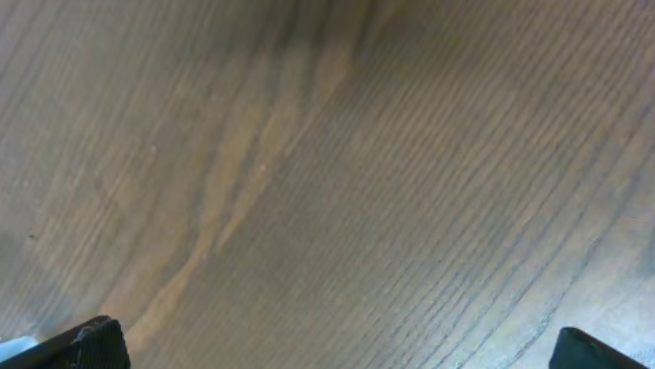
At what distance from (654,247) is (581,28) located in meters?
0.11

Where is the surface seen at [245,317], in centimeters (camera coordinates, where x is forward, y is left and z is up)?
(27.9, 5.2, -8.4)

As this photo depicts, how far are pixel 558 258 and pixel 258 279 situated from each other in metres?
0.17

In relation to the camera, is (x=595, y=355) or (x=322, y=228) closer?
(x=595, y=355)

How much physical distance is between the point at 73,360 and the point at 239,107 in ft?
0.68

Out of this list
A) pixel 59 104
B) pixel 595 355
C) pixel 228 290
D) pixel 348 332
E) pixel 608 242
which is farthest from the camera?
pixel 59 104

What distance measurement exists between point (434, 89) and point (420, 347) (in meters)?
0.14

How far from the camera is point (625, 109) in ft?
0.68

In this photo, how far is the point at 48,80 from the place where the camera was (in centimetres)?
32.2

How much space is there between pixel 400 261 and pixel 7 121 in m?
0.31

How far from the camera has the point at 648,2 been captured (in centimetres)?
20.2

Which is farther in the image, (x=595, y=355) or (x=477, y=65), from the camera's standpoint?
(x=477, y=65)

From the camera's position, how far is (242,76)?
0.27 metres

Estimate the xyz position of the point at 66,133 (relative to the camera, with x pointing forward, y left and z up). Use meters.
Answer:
(0.319, 0.186, 0.036)

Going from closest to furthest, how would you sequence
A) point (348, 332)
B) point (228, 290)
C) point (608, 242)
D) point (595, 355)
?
point (595, 355)
point (608, 242)
point (348, 332)
point (228, 290)

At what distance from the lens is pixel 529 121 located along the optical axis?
0.723 ft

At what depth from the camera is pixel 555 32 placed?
0.705 feet

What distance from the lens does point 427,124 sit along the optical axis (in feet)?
0.78

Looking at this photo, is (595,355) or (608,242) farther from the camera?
(608,242)

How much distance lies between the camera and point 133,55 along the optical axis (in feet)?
0.97

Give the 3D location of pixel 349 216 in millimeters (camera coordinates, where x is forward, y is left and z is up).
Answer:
(253, -13, -18)

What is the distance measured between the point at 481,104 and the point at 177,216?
19.8 cm

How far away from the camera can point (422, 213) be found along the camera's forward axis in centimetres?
24.0
